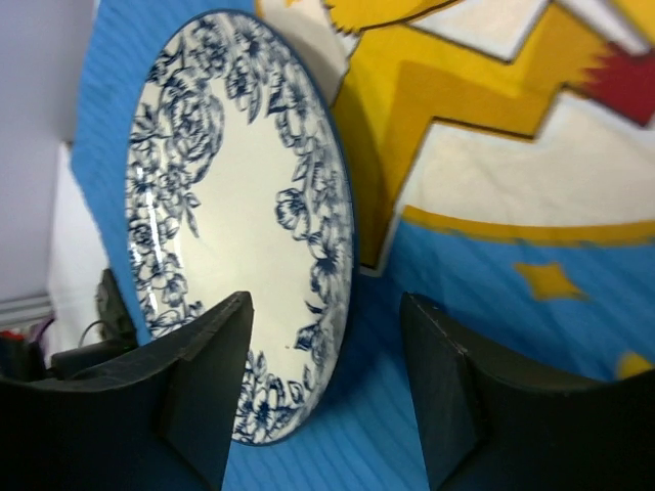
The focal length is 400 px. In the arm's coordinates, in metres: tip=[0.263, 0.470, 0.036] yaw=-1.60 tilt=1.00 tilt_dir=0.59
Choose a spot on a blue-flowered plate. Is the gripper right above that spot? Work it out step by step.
Blue-flowered plate: at (237, 186)
Spot straight below the gripper: (339, 296)
Gap right in the picture ≈ -0.075 m
Gap up in the picture ≈ 0.045 m
Picture right, in the arm's axes = (cos(yaw), sin(yaw)) = (cos(-1.60), sin(-1.60)) = (-0.029, -1.000)
Picture up, in the arm's axes = (-sin(yaw), cos(yaw)) = (1.000, -0.029)
Move = gap right × picture right + gap up × picture up = -0.075 × (-0.029, -1.000) + 0.045 × (1.000, -0.029) = (0.047, 0.074) m
Target = tip + move = (0.263, 0.470) + (0.047, 0.074) = (0.310, 0.544) m
Length of the move = √(0.047² + 0.074²) = 0.088 m
Lined up (within 0.02 m)? 0.088 ≥ 0.02, so no
